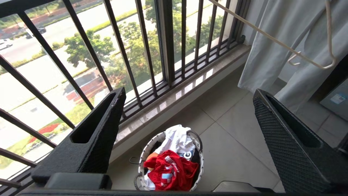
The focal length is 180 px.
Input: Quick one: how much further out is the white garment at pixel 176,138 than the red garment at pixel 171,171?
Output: 0.6 feet
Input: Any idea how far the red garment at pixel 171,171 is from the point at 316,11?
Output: 3.0 feet
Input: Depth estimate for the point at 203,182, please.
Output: 4.1 feet
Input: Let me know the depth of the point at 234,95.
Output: 5.4 feet
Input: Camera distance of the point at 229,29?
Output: 4.7 feet
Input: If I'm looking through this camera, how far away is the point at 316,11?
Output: 2.1 feet
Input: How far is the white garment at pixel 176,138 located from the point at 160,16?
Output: 2.2 feet
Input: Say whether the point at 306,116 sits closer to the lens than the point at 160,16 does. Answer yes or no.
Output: No
